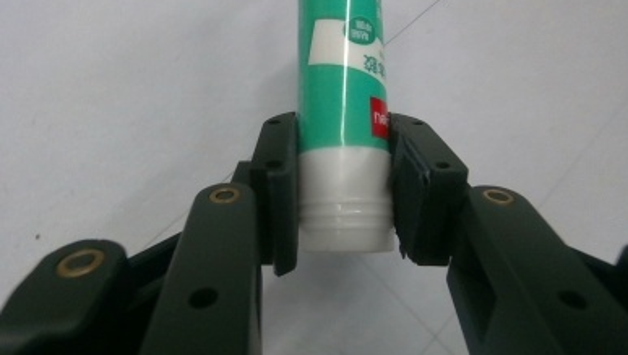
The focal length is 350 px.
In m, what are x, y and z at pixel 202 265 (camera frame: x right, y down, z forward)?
(-0.018, 0.014, 0.057)

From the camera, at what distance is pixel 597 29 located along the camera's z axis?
0.533ft

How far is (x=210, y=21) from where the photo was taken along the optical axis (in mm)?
148

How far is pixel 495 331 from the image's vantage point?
6.0 centimetres

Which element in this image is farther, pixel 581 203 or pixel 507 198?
pixel 581 203

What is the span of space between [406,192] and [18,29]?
162 millimetres

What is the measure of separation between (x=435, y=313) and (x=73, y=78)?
162 mm

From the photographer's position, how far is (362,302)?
0.123 metres

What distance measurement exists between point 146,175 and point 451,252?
0.106 metres

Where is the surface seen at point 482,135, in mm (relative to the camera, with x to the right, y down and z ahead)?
(69, -17, 142)

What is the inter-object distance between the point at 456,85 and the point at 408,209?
0.297ft

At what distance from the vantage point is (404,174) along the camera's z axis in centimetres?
8.2

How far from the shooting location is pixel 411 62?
5.88 inches

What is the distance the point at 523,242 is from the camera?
2.42 inches

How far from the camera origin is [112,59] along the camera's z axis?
14.0 cm

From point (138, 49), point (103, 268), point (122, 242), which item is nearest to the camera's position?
point (103, 268)

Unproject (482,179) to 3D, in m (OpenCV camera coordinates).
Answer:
(0.067, 0.001, 0.138)

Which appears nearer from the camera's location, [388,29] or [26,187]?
[26,187]

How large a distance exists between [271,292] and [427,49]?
119 millimetres

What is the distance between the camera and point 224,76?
142 mm

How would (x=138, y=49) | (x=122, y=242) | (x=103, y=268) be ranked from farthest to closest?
(x=138, y=49) > (x=122, y=242) > (x=103, y=268)

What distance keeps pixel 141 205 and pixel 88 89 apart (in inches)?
2.03
